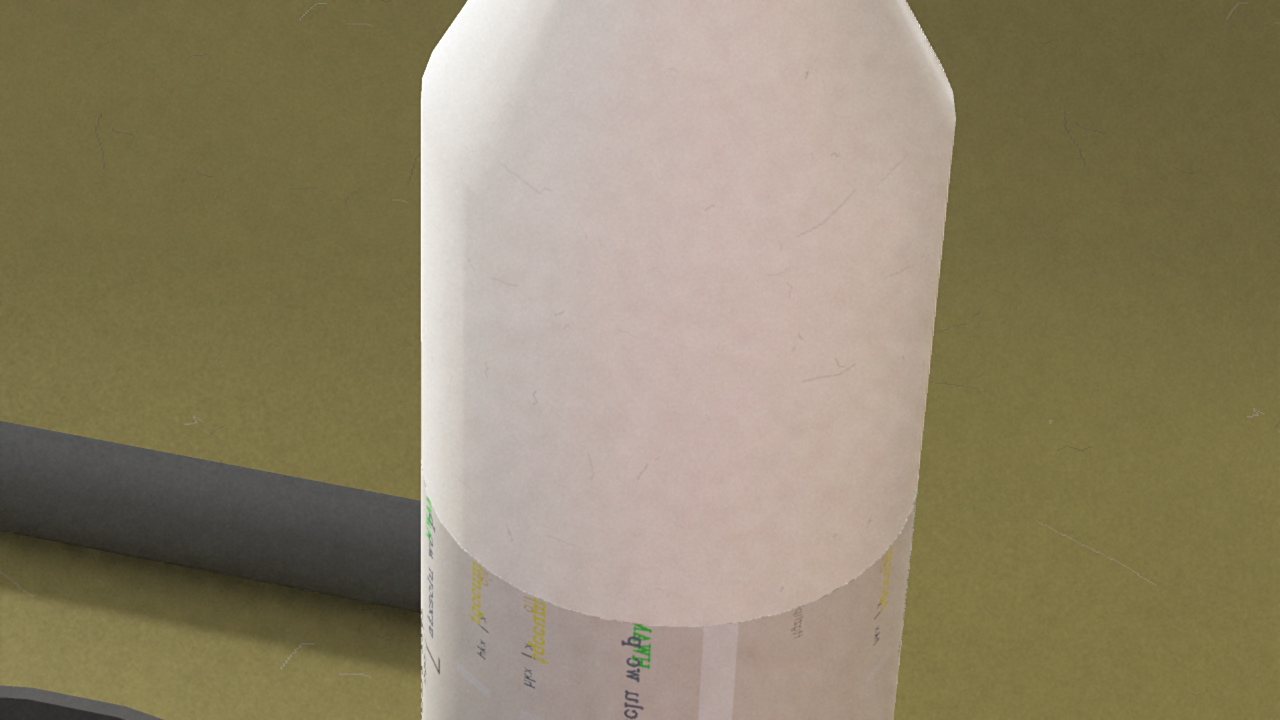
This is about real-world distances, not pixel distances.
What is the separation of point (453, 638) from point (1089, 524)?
0.271m

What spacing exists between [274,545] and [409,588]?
0.106 ft

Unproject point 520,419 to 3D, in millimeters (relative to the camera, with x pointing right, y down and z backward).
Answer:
(-20, 10, -632)

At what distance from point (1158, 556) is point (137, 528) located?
0.237 metres

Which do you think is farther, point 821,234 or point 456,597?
point 456,597

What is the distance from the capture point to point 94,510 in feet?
2.872

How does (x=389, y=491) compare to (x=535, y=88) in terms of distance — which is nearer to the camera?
(x=535, y=88)

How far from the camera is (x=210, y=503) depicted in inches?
34.30

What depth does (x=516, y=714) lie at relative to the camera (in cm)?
67.3

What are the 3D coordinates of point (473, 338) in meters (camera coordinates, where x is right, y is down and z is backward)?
(-0.027, -0.004, -0.631)

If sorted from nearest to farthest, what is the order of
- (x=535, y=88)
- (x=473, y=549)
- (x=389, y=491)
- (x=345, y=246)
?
(x=535, y=88) → (x=473, y=549) → (x=389, y=491) → (x=345, y=246)

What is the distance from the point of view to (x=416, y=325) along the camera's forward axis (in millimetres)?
962

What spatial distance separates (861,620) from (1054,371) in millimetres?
297

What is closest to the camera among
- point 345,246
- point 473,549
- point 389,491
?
point 473,549

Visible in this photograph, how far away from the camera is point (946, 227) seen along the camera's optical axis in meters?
1.001

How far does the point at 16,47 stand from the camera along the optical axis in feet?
3.444

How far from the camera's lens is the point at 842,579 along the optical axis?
657 mm

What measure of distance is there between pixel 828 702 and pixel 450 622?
68 mm

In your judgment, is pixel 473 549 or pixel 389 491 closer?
pixel 473 549

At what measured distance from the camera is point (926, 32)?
42.15 inches

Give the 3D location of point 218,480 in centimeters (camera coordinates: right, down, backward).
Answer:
(-9.6, 2.7, -87.5)

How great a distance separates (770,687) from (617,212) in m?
0.104

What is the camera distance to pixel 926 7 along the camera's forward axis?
1080 mm
